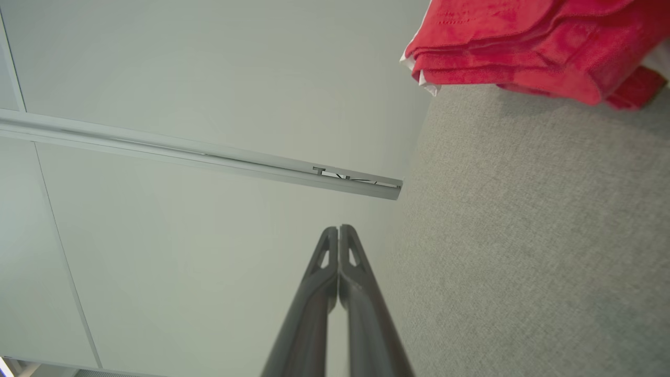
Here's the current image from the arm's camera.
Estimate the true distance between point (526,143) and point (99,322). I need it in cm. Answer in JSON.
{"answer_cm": 135.2}
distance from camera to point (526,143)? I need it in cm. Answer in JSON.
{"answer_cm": 17.3}
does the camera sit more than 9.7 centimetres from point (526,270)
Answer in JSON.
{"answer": true}
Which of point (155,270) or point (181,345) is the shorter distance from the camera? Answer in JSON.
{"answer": "point (155,270)"}
